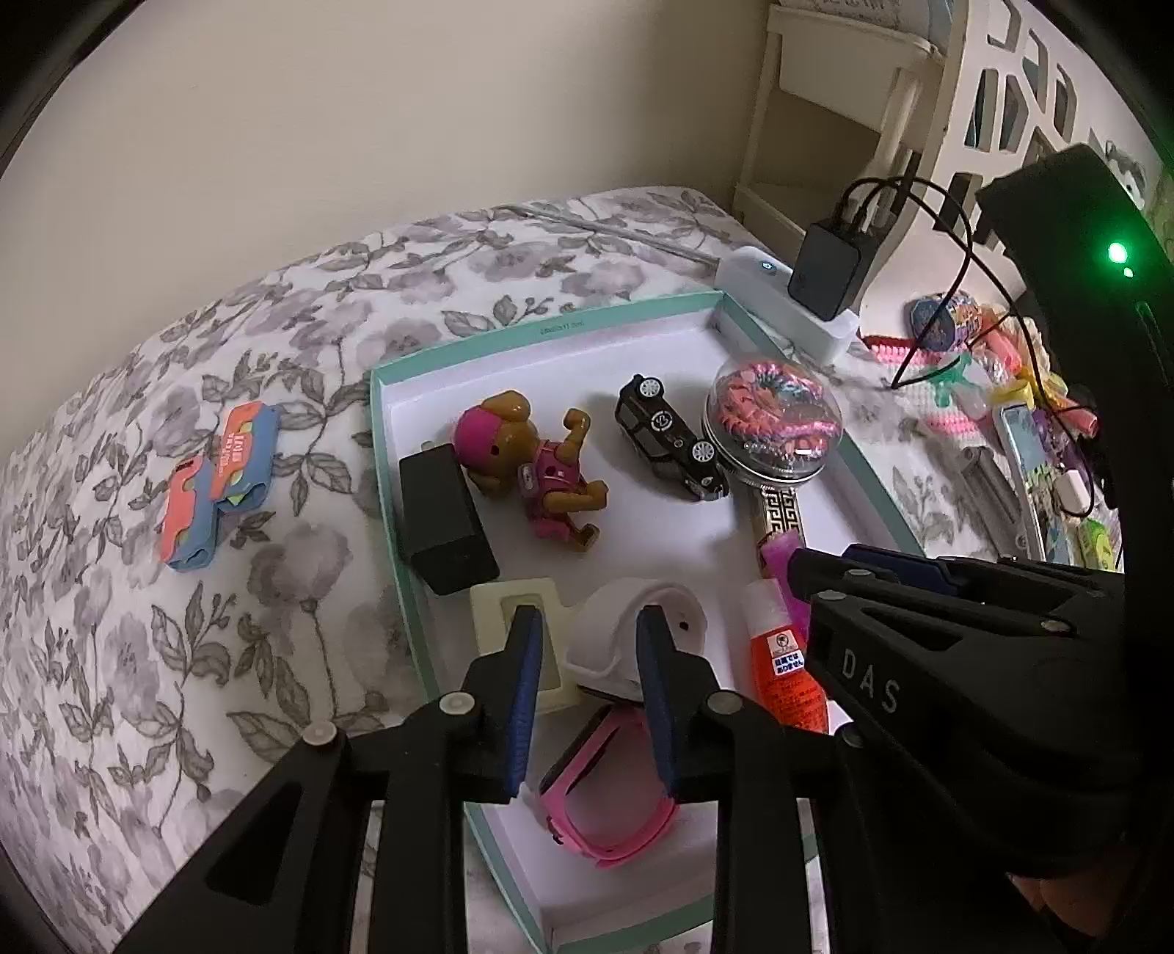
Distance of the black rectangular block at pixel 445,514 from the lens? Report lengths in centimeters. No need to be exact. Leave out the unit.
17

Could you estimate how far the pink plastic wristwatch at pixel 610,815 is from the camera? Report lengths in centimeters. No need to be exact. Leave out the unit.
15

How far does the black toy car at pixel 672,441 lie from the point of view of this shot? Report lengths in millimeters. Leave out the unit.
202

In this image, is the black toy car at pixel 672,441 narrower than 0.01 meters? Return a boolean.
false

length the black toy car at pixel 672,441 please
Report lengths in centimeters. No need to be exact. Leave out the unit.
7

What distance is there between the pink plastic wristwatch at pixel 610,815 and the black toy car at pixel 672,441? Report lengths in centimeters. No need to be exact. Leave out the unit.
16

